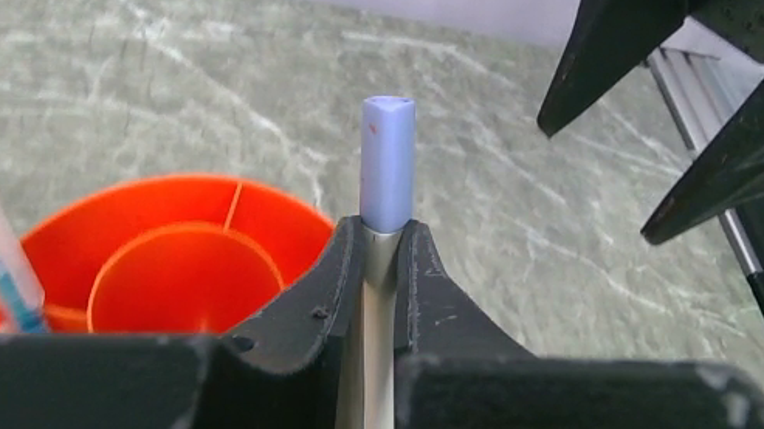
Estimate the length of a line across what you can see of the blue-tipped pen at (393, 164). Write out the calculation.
Actual size: about 1.2 cm
Endpoints: (362, 164), (413, 165)
Size in pixels = sqrt((413 - 362)^2 + (165 - 164)^2) = 51 px
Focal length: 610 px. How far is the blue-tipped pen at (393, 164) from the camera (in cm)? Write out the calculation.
Distance = focal length * actual size / size in pixels = 610 * 1.2 / 51 = 14.4 cm
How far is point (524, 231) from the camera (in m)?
0.420
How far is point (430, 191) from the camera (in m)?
0.421
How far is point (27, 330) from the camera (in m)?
0.202
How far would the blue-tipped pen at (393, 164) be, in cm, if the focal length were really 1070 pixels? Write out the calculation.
Distance = focal length * actual size / size in pixels = 1070 * 1.2 / 51 = 25.2 cm
